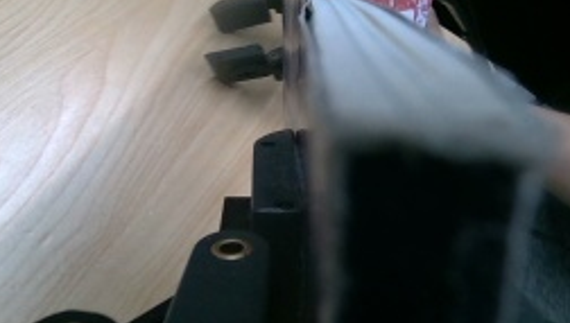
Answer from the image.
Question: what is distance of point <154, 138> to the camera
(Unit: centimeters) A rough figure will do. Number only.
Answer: 29

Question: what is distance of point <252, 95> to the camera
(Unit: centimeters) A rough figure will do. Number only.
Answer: 33

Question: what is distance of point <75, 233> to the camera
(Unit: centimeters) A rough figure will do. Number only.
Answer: 25

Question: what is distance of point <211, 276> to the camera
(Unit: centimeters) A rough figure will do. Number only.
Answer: 7

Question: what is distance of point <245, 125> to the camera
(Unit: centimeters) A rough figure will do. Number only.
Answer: 32

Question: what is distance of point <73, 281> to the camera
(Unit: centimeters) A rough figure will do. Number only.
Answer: 24

